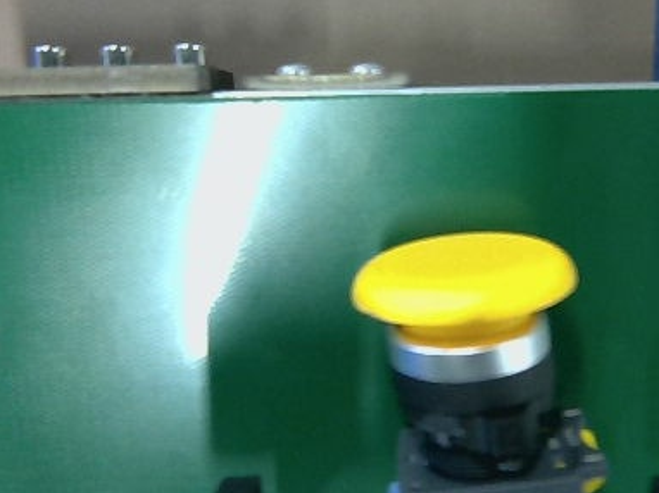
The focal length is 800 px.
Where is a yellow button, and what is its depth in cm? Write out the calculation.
Pixel: (473, 287)
Endpoints: (352, 289), (573, 289)
Size in the image = 573 - 352 = 221 px
True size ~ 4.3 cm
Depth = focal length * true size / size in the image = 800 * 4.3 / 221 = 15.6 cm
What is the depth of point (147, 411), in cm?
16.7
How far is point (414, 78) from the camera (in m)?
0.224
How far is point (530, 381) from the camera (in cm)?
15.4
